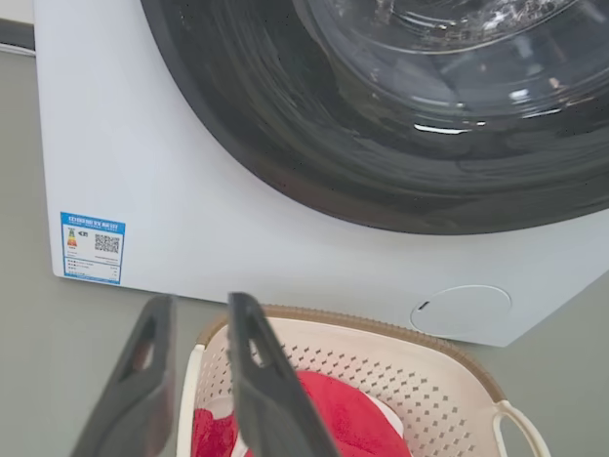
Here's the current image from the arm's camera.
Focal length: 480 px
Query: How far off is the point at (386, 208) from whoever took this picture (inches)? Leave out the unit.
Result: 17.0
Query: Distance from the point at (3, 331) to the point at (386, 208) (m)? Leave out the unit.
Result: 0.424
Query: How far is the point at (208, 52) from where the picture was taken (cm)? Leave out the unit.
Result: 32.3
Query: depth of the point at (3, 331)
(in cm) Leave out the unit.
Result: 47.2
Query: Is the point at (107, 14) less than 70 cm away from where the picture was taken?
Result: Yes
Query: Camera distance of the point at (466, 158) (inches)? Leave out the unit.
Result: 16.1
